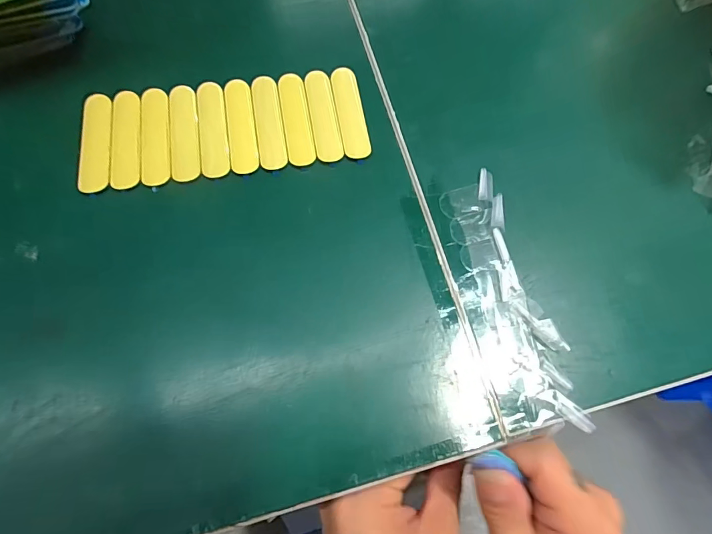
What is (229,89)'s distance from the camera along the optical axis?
0.243m

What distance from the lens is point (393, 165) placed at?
231 millimetres

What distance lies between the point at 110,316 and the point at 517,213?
21.0 centimetres

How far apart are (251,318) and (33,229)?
123 mm

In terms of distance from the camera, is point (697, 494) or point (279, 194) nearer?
point (279, 194)

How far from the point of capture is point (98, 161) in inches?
8.85

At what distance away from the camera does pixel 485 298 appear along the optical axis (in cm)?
20.7

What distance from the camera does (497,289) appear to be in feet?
0.683

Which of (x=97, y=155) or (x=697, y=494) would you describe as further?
(x=697, y=494)

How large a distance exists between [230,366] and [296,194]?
3.69 inches

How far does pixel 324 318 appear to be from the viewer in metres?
0.204

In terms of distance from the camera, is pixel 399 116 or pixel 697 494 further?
pixel 697 494

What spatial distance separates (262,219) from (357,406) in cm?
10.4

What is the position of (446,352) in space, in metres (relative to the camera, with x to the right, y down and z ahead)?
(0.043, 0.040, 0.198)

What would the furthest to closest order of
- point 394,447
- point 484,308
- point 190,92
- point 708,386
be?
1. point 708,386
2. point 190,92
3. point 484,308
4. point 394,447

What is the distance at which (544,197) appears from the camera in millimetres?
228

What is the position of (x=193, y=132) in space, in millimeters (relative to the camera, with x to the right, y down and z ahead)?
(-91, -75, 234)

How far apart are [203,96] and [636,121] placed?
25.4 centimetres

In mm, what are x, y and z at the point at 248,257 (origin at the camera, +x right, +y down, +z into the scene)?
(-54, -5, 212)

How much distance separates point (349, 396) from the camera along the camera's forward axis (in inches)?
7.47

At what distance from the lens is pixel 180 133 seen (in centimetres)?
23.4

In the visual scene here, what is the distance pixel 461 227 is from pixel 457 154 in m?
0.045

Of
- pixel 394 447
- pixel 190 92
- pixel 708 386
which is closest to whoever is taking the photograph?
pixel 394 447
